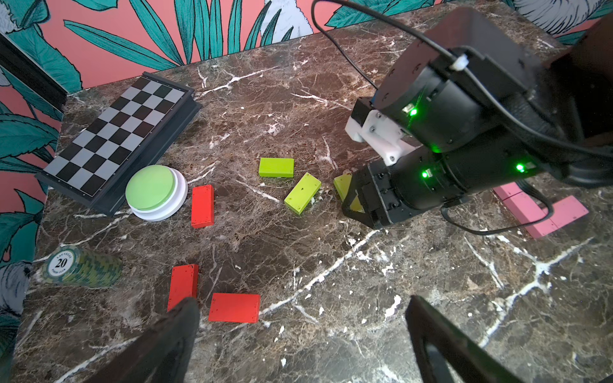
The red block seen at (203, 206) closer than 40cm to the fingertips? yes
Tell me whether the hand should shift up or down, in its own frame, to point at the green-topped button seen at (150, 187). down
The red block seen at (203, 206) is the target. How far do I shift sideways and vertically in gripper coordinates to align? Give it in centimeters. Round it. left by 15cm; down by 9cm
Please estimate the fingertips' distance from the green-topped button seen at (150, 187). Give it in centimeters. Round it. about 33cm
